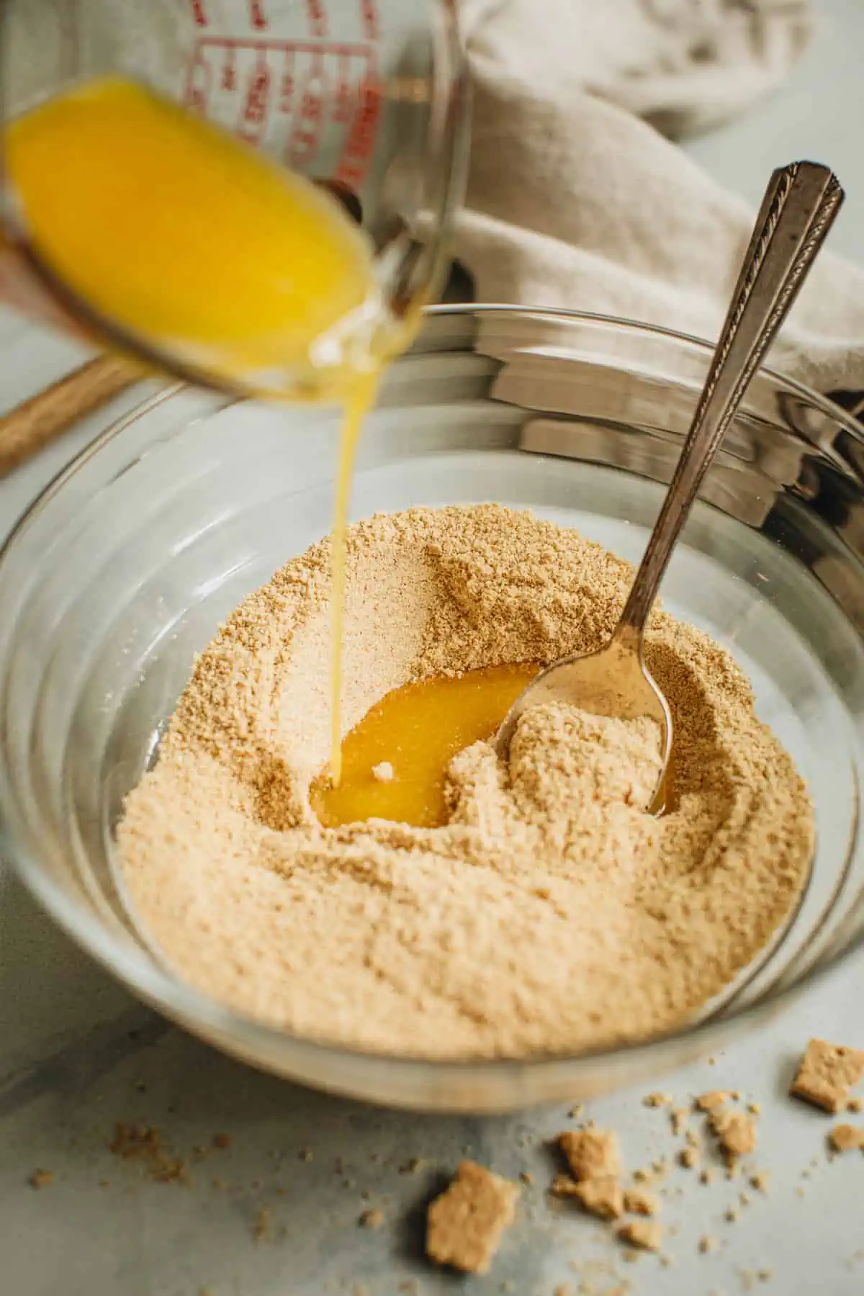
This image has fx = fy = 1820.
**Question:** Need to know if the graham cracker piece on counter at (470, 1218) is further from the camera than the spoon bowl at (603, 695). Answer in JSON.
**Answer:** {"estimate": false}

**Question:** Is the metal spoon more distant from the camera than 700 mm? Answer in JSON.
**Answer:** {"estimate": false}

**Question:** Pixel (519, 773) or pixel (397, 453), which one's closer? Answer in JSON.
**Answer:** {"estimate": "pixel (519, 773)"}

**Question:** Less than 200 mm from the camera: is that where the graham cracker crumb at (496, 831) is? Answer in JSON.
**Answer:** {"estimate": false}

**Question:** Farther one, pixel (158, 255) or pixel (482, 161)? Answer in JSON.
**Answer:** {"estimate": "pixel (482, 161)"}

